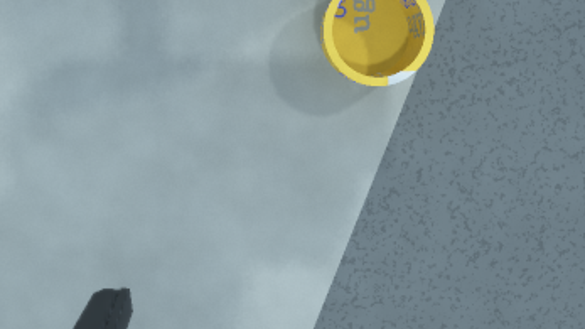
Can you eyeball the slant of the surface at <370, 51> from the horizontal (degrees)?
0 degrees
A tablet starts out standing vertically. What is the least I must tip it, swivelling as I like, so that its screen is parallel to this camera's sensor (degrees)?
82 degrees
